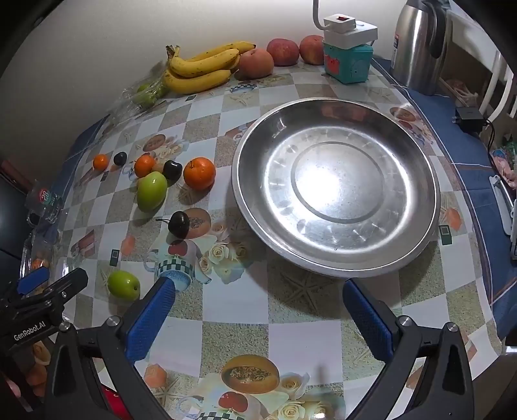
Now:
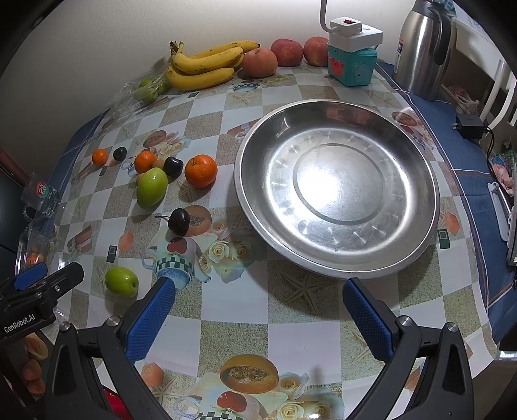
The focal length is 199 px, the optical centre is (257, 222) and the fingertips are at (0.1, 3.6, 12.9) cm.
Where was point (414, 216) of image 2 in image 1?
[414, 212]
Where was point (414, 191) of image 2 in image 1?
[414, 187]
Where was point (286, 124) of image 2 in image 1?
[282, 124]
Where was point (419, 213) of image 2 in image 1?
[419, 209]
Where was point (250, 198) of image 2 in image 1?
[249, 199]
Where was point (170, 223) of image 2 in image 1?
[170, 226]
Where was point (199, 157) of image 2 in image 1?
[197, 159]
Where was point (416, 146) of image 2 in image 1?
[415, 141]
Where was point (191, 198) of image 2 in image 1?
[191, 201]
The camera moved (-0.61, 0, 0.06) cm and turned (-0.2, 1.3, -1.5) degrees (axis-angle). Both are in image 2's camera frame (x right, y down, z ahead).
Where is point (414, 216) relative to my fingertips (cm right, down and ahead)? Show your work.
In image 1: (414, 212)
Lens distortion: too large to triangulate
Depth ≈ 16.8 cm
Right of the camera ≈ 17.3 cm
Down from the camera ≈ -0.7 cm
From the fingertips = (right, down, depth) − fingertips = (17.3, -0.7, 16.8) − (0.1, 3.6, 12.9) = (17.2, -4.3, 3.9) cm
Between the fingers? no
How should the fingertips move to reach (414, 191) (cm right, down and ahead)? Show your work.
In image 1: (414, 187)
Lens distortion: too large to triangulate
Depth ≈ 17.7 cm
Right of the camera ≈ 18.5 cm
Down from the camera ≈ -3.6 cm
From the fingertips = (right, down, depth) − fingertips = (18.5, -3.6, 17.7) − (0.1, 3.6, 12.9) = (18.4, -7.2, 4.8) cm
Between the fingers? no
